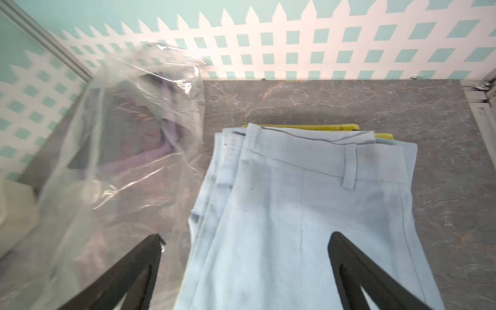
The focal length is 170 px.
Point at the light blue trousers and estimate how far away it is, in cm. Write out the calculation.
Location: (293, 185)
Endpoints: (190, 217), (412, 217)
Apparent size = 412 − 190 = 222 px
Real size ≈ 26.9 cm
Depth = focal length × real size ÷ apparent size = 170 × 26.9 ÷ 222 = 20.6 cm
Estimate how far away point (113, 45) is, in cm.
54.6
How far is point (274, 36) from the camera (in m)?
0.413
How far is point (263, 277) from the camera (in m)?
0.193
